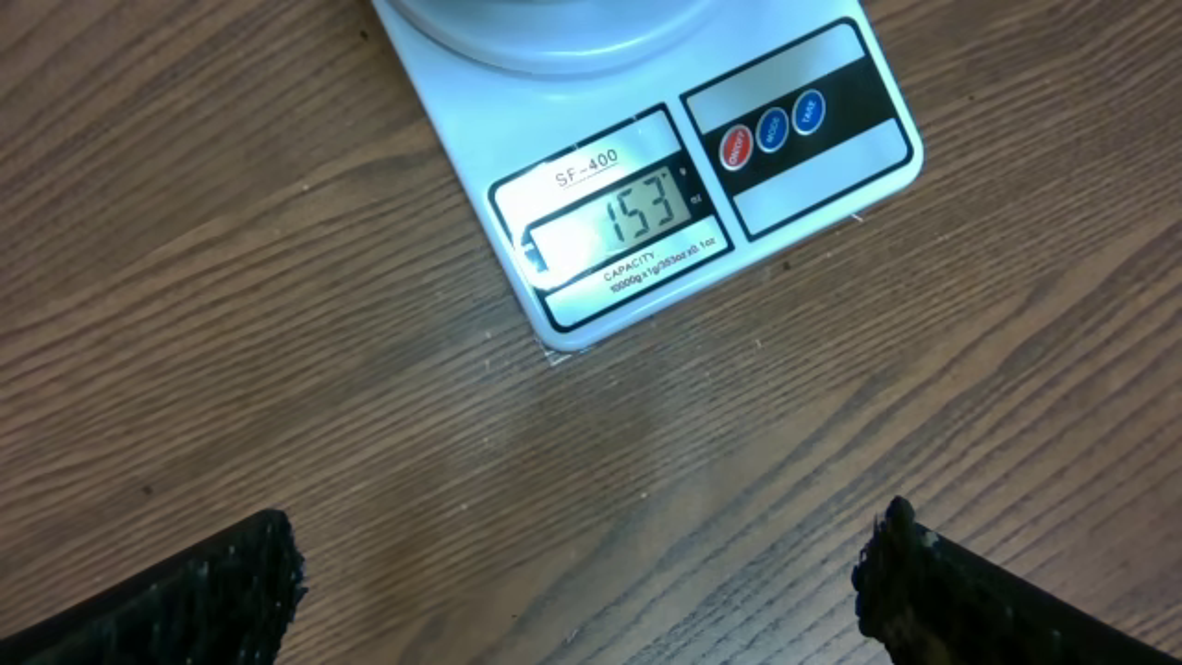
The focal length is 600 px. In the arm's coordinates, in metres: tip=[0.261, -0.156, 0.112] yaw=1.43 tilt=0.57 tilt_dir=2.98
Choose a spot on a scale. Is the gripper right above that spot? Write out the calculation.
Scale: pixel (628, 220)
Where the gripper would land: (586, 467)
Error right in the image ≈ 0.013 m
Error up in the image ≈ 0.085 m
Image right, in the arm's axes = (cos(yaw), sin(yaw)) = (cos(1.43), sin(1.43)) = (0.140, 0.990)
Image up, in the arm's axes = (-sin(yaw), cos(yaw)) = (-0.990, 0.140)
Move = error right × image right + error up × image up = 0.013 × (0.140, 0.990) + 0.085 × (-0.990, 0.140) = (-0.082, 0.025) m
Target = tip + move = (0.261, -0.156) + (-0.082, 0.025) = (0.179, -0.131) m
Distance to move = √((-0.082)² + 0.025²) = 0.086 m
Lined up (within 0.02 m)? 0.086 ≥ 0.02, so no
